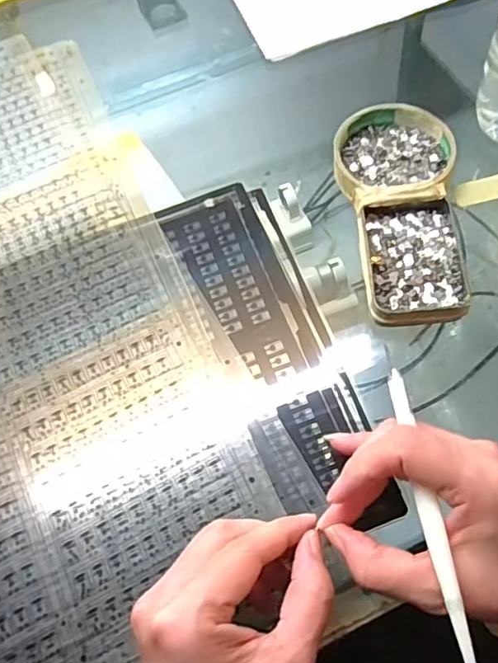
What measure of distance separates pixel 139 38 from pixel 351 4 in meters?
0.307

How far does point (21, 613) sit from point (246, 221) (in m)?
0.273

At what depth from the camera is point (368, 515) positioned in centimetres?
29.0

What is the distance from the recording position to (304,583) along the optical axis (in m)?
0.241

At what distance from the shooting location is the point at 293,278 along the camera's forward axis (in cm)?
37.3

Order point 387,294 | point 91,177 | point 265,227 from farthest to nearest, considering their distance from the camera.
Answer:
point 91,177 > point 265,227 > point 387,294

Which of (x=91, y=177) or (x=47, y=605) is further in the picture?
(x=91, y=177)

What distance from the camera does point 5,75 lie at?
51.5 centimetres

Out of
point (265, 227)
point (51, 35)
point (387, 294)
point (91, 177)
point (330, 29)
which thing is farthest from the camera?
point (51, 35)

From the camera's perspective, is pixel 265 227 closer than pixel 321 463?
No

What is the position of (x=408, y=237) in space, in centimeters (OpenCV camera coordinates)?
(10.8, -6.1, 36.9)

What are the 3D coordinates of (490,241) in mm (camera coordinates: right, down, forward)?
(249, -91, 558)

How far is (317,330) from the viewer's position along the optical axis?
1.151 ft

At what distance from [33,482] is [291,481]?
0.148 m

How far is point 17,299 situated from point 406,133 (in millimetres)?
301

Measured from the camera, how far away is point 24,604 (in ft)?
0.973

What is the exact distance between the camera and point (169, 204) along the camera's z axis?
1.377 ft

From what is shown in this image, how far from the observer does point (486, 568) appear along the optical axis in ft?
0.737

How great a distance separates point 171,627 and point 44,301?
0.244m

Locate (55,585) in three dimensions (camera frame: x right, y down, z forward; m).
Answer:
(-0.100, 0.135, 0.299)

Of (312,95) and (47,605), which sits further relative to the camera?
(312,95)

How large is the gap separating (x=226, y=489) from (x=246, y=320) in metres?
0.109

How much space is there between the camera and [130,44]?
2.357 ft
